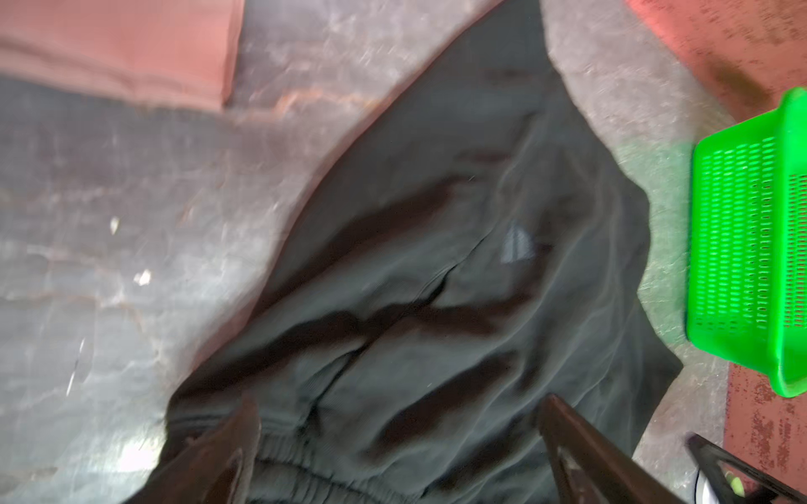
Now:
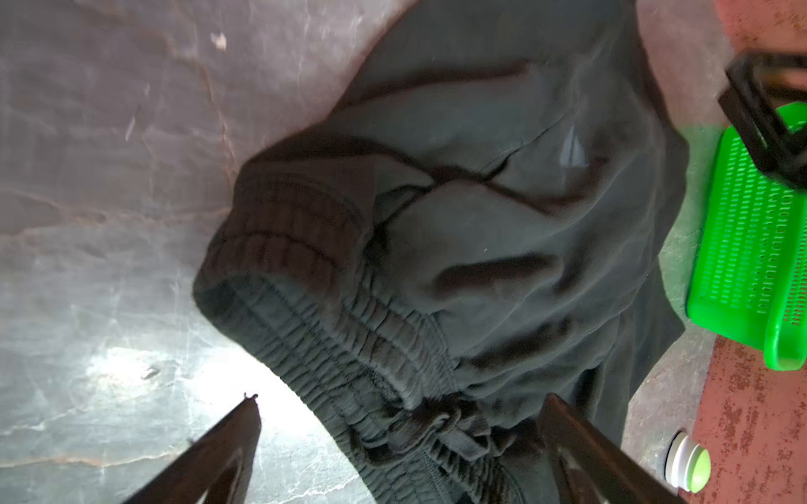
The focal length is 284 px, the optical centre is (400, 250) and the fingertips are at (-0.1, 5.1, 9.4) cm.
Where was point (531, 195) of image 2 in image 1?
[475, 304]
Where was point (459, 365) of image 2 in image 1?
[424, 493]
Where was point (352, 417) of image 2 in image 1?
out of view
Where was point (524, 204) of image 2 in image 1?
[461, 332]
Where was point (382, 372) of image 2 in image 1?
out of view
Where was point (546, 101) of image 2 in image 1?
[475, 216]
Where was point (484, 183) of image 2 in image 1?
[422, 313]
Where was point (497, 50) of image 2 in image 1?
[420, 178]
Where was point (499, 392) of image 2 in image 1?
[477, 497]
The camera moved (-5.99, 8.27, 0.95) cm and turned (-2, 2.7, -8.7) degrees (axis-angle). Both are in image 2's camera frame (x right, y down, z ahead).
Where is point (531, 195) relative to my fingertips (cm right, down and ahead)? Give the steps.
Match in image 1: (475, 304)
Lens distortion: small
With the camera's turn undone = (475, 304) rotated by (2, -2.7, 8.7) degrees = (452, 303)
Parallax in y = 303 − 195 = 108 px
Pixels from centre = 303 − 250 = 53 px
Depth = (focal length × move down − pixels from centre × move ahead) / parallax = (284 × 8.27 − 53 × 0.95) / 108 = (2348.68 − 50.35) / 108 = 2298.33 / 108 = 21.3 cm
Right of the camera ≈ 9.9 cm
Down from the camera ≈ -3.9 cm
From the fingertips = (right, down, depth) − fingertips = (9.9, -3.9, 21.3) − (-0.1, 5.1, 9.4) = (10.0, -9.0, 11.9) cm
Would the fingertips close on that exact spot? no
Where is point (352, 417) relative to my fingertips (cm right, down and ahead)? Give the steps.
Match in image 1: out of view, so can't triangulate
Depth ≈ 16.9 cm
Right of the camera ≈ -2.8 cm
Down from the camera ≈ 9.3 cm
From the fingertips = (right, down, depth) − fingertips = (-2.8, 9.3, 16.9) − (-0.1, 5.1, 9.4) = (-2.7, 4.2, 7.5) cm
Would the fingertips close on that exact spot? no
